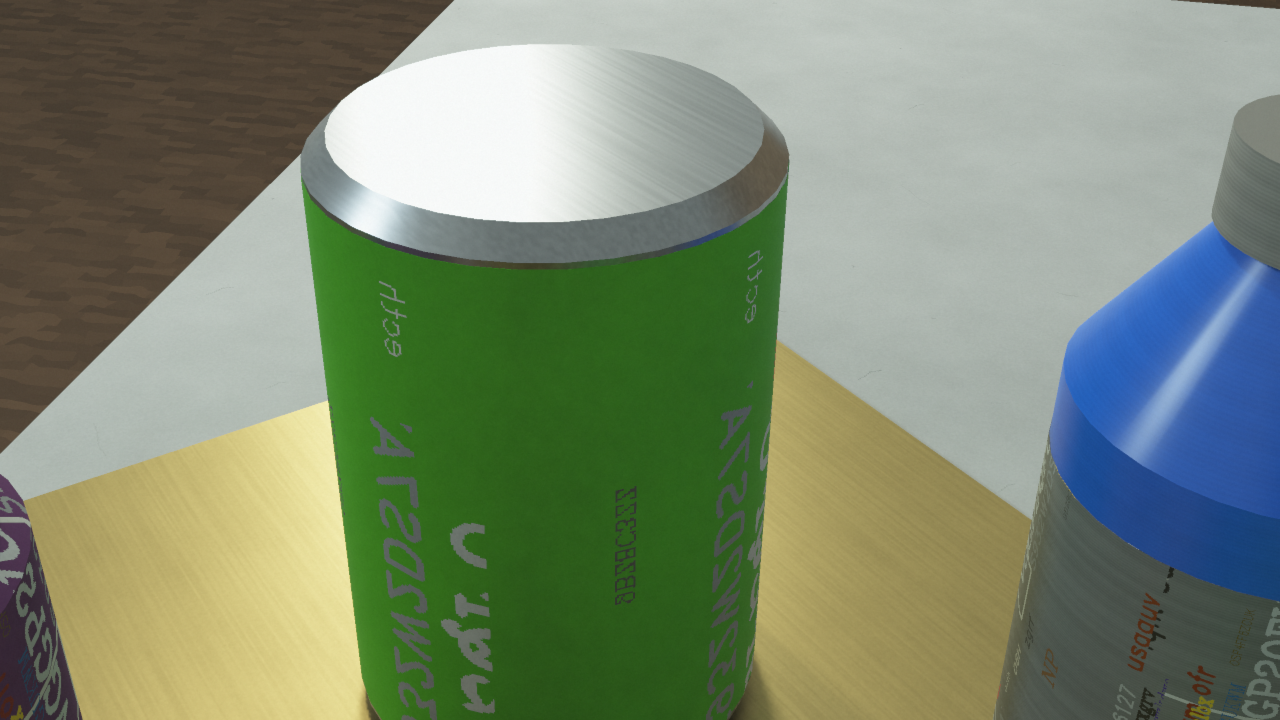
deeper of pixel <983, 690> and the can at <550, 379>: pixel <983, 690>
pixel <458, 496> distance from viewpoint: 21.9 cm
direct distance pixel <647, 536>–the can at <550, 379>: 3.4 cm
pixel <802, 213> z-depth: 44.9 cm
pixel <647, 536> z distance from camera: 22.5 cm
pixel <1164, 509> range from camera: 19.1 cm
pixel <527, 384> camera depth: 20.6 cm
